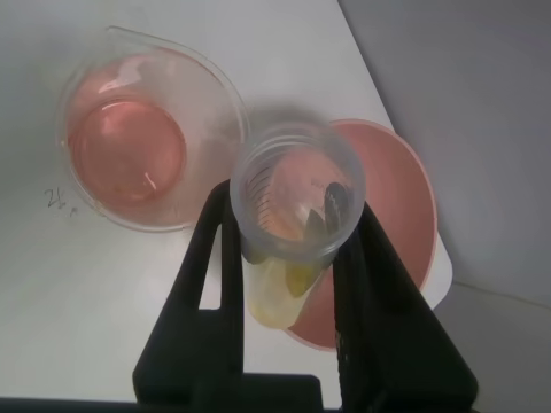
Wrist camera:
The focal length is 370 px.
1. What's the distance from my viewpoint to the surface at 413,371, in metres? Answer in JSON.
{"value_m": 0.068}
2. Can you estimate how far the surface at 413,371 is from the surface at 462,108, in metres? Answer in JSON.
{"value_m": 0.270}
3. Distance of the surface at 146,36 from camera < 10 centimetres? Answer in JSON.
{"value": false}
